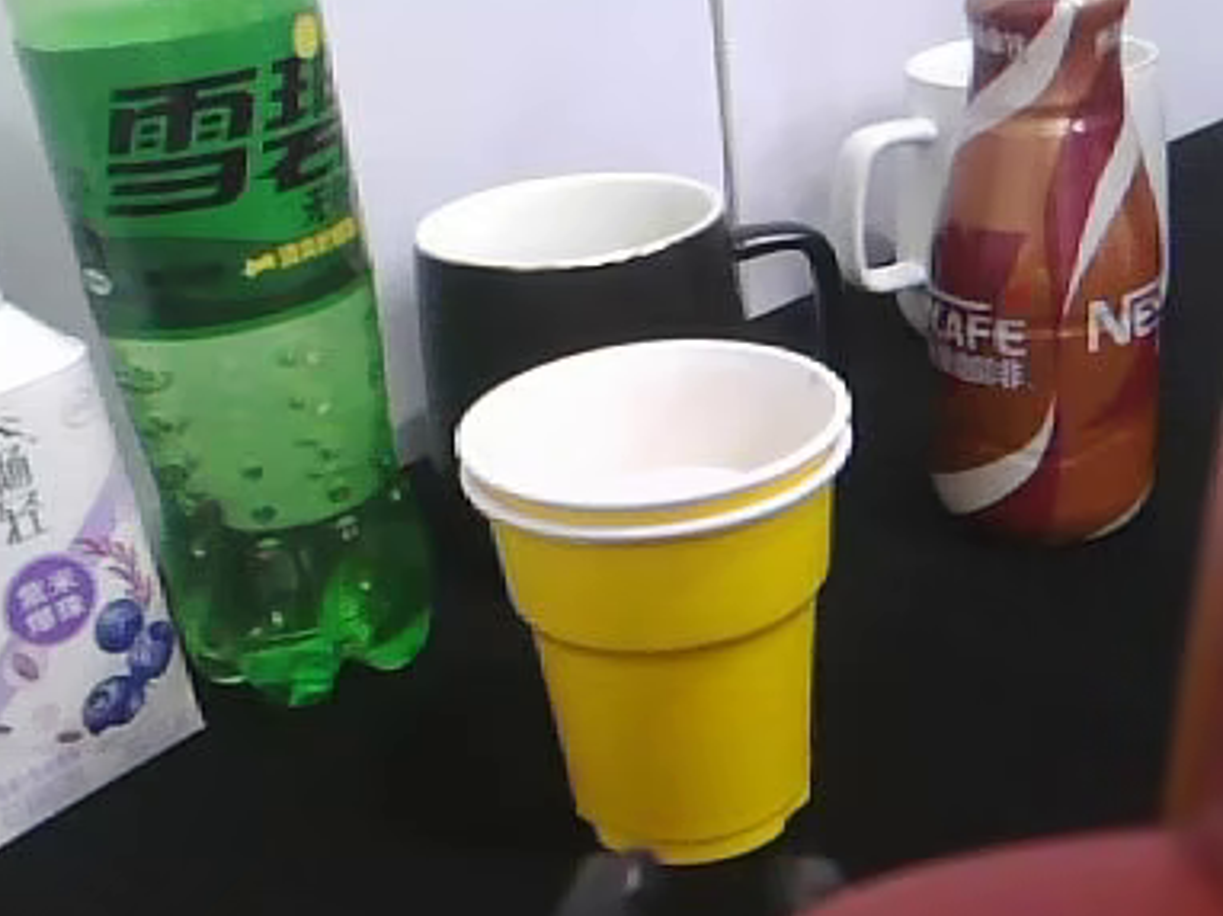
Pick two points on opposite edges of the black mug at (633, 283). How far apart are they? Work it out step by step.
Physical size ≈ 11.0 cm
Endpoints: (423, 342), (818, 233)
Size in the image = √((818 − 423)² + (342 − 233)²) = 410 px
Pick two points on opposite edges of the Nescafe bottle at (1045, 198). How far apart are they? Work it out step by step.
Physical size ≈ 4.8 cm
Endpoints: (946, 198), (1154, 198)
Size in the image = 1154 − 946 = 208 px
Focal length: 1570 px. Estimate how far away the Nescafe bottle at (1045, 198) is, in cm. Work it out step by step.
Depth = focal length × physical size / size in the image = 1570 × 4.8 / 208 = 36.2 cm
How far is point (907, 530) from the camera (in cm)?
40.7
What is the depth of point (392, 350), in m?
0.462
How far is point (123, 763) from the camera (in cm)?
33.7
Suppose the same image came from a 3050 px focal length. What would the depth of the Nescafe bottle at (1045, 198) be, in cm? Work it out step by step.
Depth = focal length × physical size / size in the image = 3050 × 4.8 / 208 = 70.4 cm
